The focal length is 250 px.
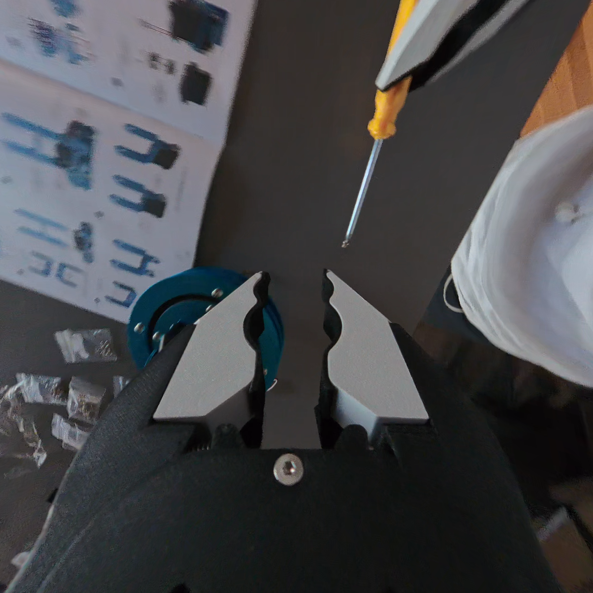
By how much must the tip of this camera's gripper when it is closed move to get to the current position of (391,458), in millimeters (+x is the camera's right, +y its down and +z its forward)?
(21, 49, -100)

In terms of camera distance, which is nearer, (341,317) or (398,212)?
(341,317)

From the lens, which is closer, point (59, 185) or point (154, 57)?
point (154, 57)

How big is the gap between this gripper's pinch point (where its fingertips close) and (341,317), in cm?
6.3

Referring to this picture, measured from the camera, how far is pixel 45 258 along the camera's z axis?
0.846 feet

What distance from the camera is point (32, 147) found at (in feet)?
0.70

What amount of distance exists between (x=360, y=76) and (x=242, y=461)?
0.26 meters

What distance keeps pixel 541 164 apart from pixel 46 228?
1.675 ft

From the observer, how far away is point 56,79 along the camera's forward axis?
0.21 meters

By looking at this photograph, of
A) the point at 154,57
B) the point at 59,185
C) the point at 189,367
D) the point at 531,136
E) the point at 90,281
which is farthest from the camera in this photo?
the point at 531,136

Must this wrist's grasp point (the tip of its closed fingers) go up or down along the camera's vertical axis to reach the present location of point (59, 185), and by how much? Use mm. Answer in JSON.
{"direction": "up", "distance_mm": 86}

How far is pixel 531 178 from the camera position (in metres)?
0.27

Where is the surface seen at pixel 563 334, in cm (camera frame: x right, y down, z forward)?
(28.5, 4.1, 26.6)

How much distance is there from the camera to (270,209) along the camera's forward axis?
0.23m

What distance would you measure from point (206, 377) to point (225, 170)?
205mm

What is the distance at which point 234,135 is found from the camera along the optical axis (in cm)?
21.3

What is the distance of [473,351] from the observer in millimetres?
1395

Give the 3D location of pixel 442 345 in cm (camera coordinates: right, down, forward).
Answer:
(82.2, 27.6, 140.1)

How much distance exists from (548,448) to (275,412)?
50.95 inches

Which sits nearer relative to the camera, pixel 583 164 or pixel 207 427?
pixel 207 427

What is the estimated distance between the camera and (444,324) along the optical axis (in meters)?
0.54

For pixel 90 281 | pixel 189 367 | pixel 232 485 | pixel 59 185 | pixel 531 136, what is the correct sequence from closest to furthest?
pixel 232 485 < pixel 189 367 < pixel 59 185 < pixel 90 281 < pixel 531 136

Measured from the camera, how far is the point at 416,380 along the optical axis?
72 millimetres

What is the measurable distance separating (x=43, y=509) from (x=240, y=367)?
0.57 meters

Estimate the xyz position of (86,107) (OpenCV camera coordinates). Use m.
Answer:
(-0.175, -0.158, 0.208)

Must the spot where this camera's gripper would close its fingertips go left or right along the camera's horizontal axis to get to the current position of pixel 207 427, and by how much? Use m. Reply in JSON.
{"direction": "left", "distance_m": 0.022}

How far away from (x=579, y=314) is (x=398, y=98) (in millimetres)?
261
